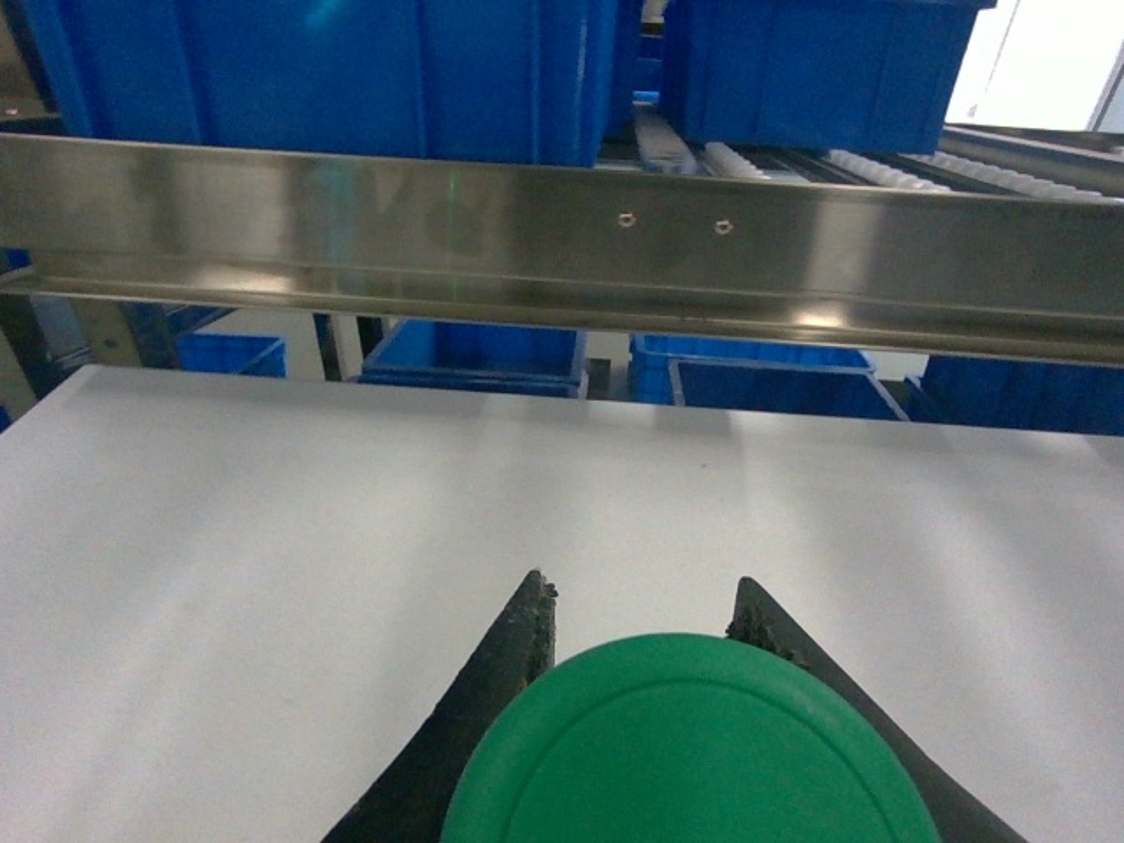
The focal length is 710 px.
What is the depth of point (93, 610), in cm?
37.5
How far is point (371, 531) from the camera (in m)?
0.425
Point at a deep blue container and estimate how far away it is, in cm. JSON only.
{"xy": [731, 51], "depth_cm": 83.3}
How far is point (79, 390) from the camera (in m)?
0.537
